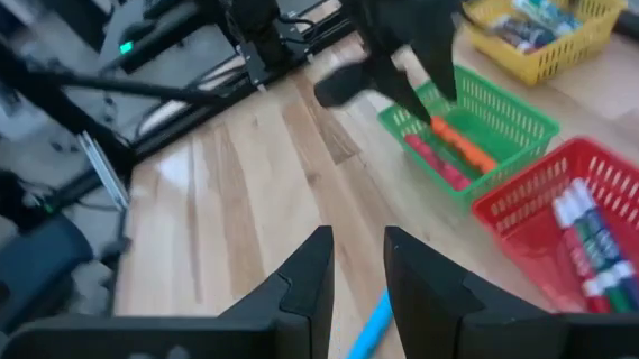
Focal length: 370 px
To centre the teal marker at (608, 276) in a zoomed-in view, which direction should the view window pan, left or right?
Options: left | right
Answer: right
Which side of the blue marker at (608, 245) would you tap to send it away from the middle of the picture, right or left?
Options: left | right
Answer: left
